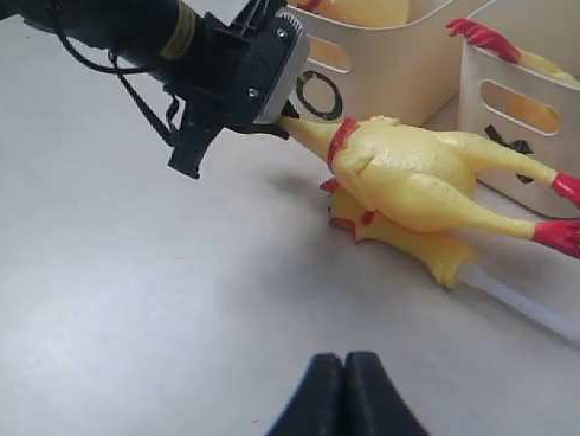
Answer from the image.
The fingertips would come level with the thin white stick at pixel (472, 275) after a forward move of 35.3 centimetres.
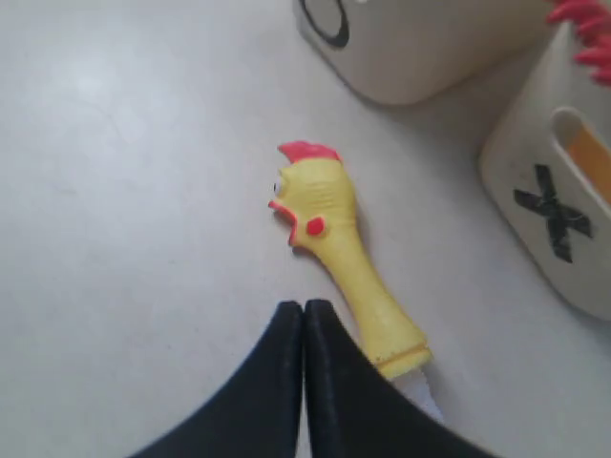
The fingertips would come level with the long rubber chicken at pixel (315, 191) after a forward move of 19.0 centimetres.
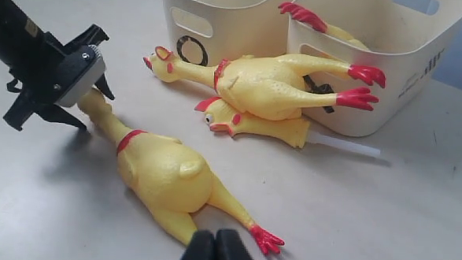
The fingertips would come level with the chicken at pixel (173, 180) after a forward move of 27.2 centimetres.
